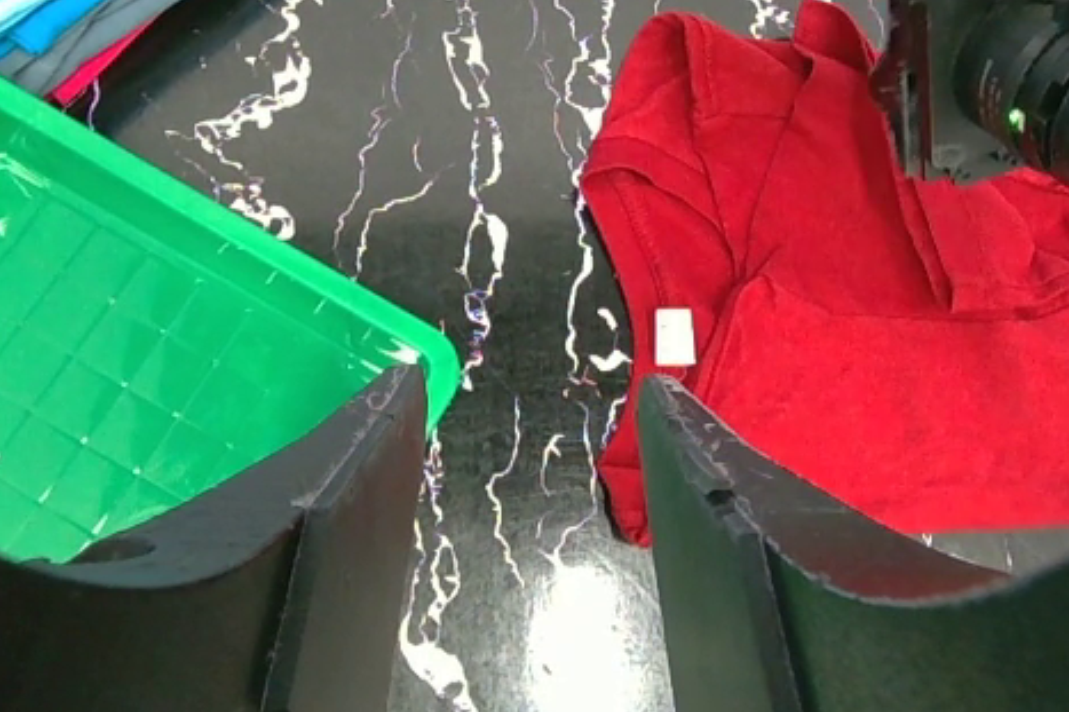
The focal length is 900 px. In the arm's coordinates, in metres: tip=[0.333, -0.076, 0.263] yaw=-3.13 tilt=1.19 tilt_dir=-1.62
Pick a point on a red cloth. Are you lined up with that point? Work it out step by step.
Red cloth: at (962, 358)
Going straight down, the gripper lands at: (440, 512)
Error right in the picture ~ 0.248 m
Error up in the picture ~ 0.077 m
Picture right, in the arm's axes = (cos(yaw), sin(yaw)) = (cos(-3.13), sin(-3.13)) = (-1.000, -0.012)
Picture up, in the arm's axes = (-sin(yaw), cos(yaw)) = (0.012, -1.000)
Move = error right * picture right + error up * picture up = 0.248 * (-1.000, -0.012) + 0.077 * (0.012, -1.000) = (-0.247, -0.080) m
New position = tip + move = (0.333, -0.076) + (-0.247, -0.080) = (0.086, -0.156) m
Distance to move = sqrt((-0.247)**2 + (-0.080)**2) = 0.260 m
Lined up (within 0.02 m)? 0.260 >= 0.02, so no
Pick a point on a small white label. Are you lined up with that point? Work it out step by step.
Small white label: at (671, 321)
Going straight down, the gripper lands at: (440, 512)
Error right in the picture ~ 0.102 m
Error up in the picture ~ 0.087 m
Picture right, in the arm's axes = (cos(yaw), sin(yaw)) = (cos(-3.13), sin(-3.13)) = (-1.000, -0.012)
Picture up, in the arm's axes = (-sin(yaw), cos(yaw)) = (0.012, -1.000)
Move = error right * picture right + error up * picture up = 0.102 * (-1.000, -0.012) + 0.087 * (0.012, -1.000) = (-0.101, -0.088) m
New position = tip + move = (0.333, -0.076) + (-0.101, -0.088) = (0.232, -0.164) m
Distance to move = sqrt((-0.101)**2 + (-0.088)**2) = 0.134 m
Lined up (within 0.02 m)? 0.134 >= 0.02, so no
